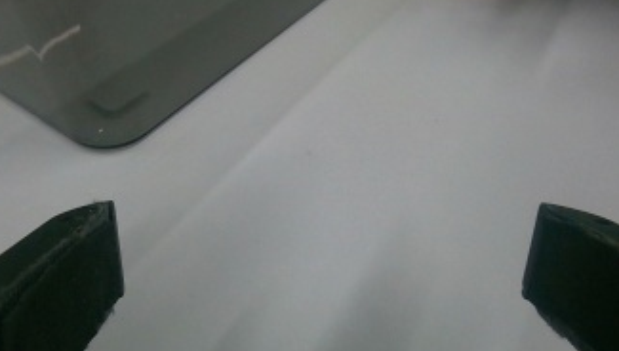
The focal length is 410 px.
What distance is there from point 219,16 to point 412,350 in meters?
0.211

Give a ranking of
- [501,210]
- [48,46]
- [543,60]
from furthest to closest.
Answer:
[543,60] > [48,46] > [501,210]

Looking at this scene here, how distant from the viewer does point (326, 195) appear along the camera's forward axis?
0.179 m

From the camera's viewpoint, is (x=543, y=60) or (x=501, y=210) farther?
(x=543, y=60)

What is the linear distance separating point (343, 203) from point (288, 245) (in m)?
0.032

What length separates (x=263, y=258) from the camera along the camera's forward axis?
0.156 m

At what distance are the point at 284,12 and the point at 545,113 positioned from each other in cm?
16.4

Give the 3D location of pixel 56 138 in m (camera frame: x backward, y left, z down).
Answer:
(-0.176, 0.112, -0.016)

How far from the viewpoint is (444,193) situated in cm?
19.0

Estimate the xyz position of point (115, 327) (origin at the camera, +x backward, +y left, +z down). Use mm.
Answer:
(-132, 65, 50)

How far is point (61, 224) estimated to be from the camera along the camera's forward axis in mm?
71

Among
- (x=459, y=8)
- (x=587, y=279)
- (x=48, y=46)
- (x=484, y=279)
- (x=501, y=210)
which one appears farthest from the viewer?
(x=459, y=8)

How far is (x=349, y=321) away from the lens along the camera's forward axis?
146 millimetres

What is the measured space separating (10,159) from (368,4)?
23.1cm

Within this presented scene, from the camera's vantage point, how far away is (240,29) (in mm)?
245

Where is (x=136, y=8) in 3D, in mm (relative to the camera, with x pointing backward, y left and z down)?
(-245, 104, -100)

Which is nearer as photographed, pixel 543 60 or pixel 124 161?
pixel 124 161

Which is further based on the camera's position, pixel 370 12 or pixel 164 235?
pixel 370 12

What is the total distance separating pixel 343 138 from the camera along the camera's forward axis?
0.203 m

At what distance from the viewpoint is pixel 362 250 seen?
6.50 inches

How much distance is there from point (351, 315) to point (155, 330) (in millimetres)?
68

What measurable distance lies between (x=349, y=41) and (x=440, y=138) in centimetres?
8.7

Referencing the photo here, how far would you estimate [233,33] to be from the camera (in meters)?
0.242
